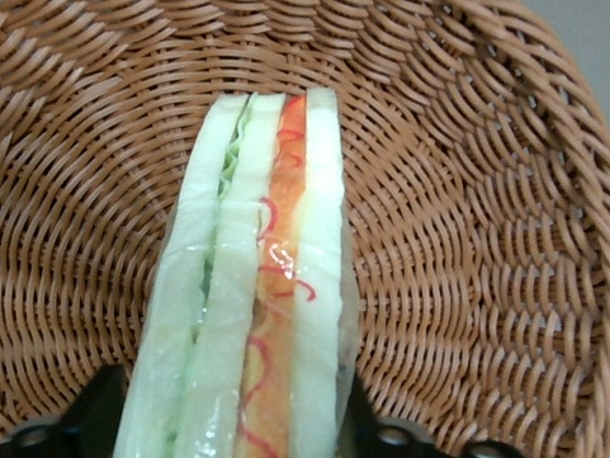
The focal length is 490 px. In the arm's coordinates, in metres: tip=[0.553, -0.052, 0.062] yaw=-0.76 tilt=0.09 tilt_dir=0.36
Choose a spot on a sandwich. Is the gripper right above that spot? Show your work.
Sandwich: at (246, 335)
Going straight down, the gripper lands at: (232, 383)
Error right in the image ≈ 0.005 m
Error up in the image ≈ 0.028 m
Image right, in the arm's axes = (cos(yaw), sin(yaw)) = (cos(-0.76), sin(-0.76)) = (0.725, -0.689)
Image up, in the arm's axes = (-sin(yaw), cos(yaw)) = (0.689, 0.725)
Move = error right * image right + error up * image up = 0.005 * (0.725, -0.689) + 0.028 * (0.689, 0.725) = (0.023, 0.017) m
Target = tip + move = (0.553, -0.052) + (0.023, 0.017) = (0.576, -0.035) m
Distance to move = sqrt(0.023^2 + 0.017^2) = 0.029 m
Lined up (within 0.02 m)? 0.029 >= 0.02, so no
